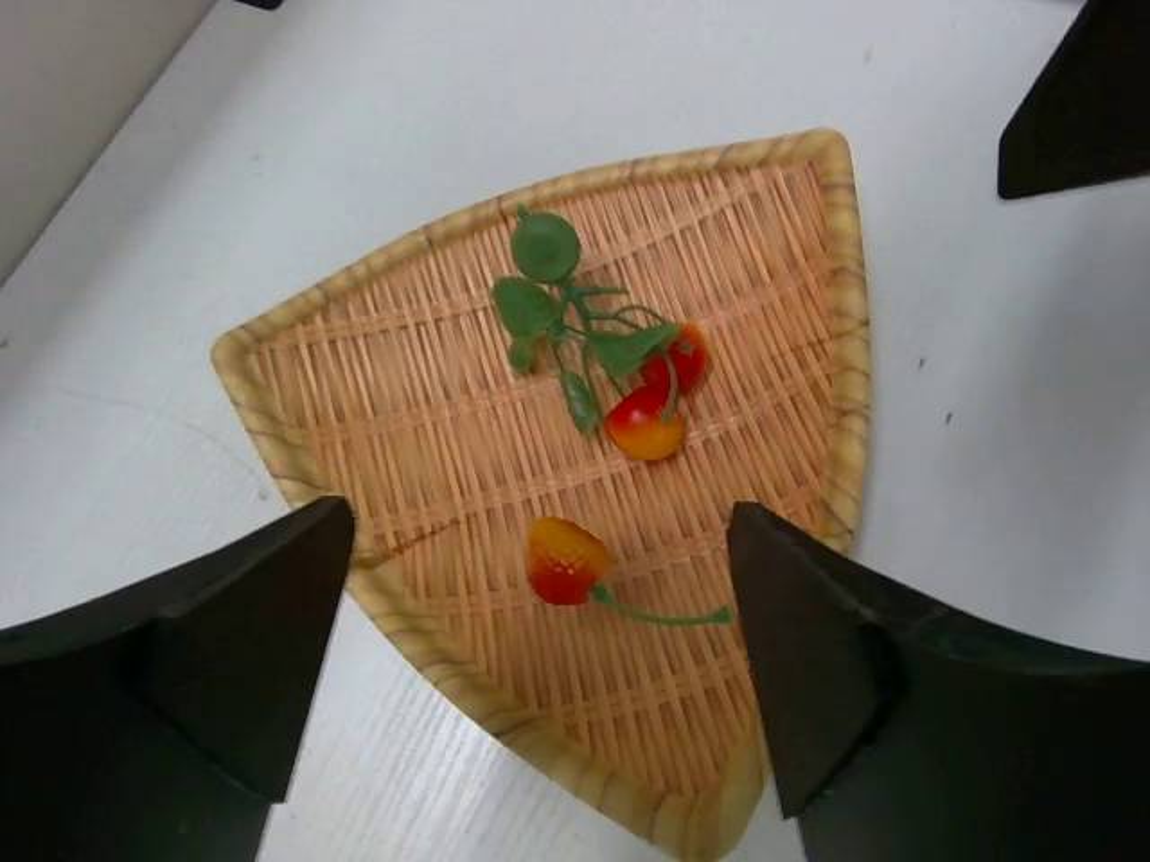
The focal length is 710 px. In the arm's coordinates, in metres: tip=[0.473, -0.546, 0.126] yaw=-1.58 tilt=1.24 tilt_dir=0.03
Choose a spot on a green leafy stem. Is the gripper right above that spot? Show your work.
Green leafy stem: at (536, 304)
Where the gripper would land: (572, 569)
Error right in the picture: about -0.013 m
Error up in the picture: about 0.096 m
Picture right, in the arm's axes = (cos(yaw), sin(yaw)) = (cos(-1.58), sin(-1.58)) = (-0.009, -1.000)
Picture up, in the arm's axes = (-sin(yaw), cos(yaw)) = (1.000, -0.009)
Move = error right * picture right + error up * picture up = -0.013 * (-0.009, -1.000) + 0.096 * (1.000, -0.009) = (0.096, 0.012) m
New position = tip + move = (0.473, -0.546) + (0.096, 0.012) = (0.569, -0.534) m
Length of the move = sqrt(0.096^2 + 0.012^2) = 0.097 m
Lined up (within 0.02 m)? 0.097 >= 0.02, so no
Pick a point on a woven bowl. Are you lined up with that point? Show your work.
Woven bowl: at (372, 387)
Where the gripper would land: (572, 569)
Error right in the picture: about -0.076 m
Error up in the picture: about 0.071 m
Picture right, in the arm's axes = (cos(yaw), sin(yaw)) = (cos(-1.58), sin(-1.58)) = (-0.009, -1.000)
Picture up, in the arm's axes = (-sin(yaw), cos(yaw)) = (1.000, -0.009)
Move = error right * picture right + error up * picture up = -0.076 * (-0.009, -1.000) + 0.071 * (1.000, -0.009) = (0.072, 0.075) m
New position = tip + move = (0.473, -0.546) + (0.072, 0.075) = (0.545, -0.471) m
Length of the move = sqrt(0.072^2 + 0.075^2) = 0.104 m
Lined up (within 0.02 m)? 0.104 >= 0.02, so no
